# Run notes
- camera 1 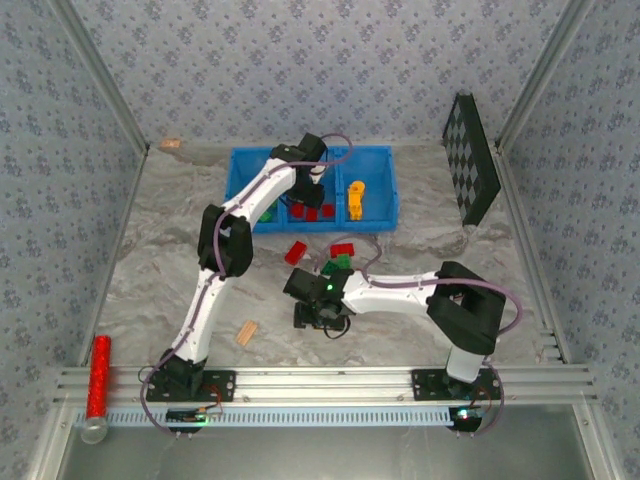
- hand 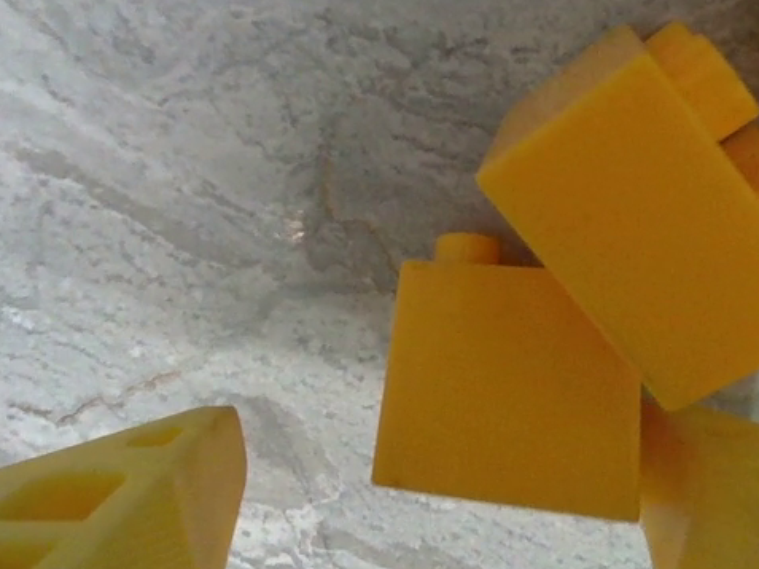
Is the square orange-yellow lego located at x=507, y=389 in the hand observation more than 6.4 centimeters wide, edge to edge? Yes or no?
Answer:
No
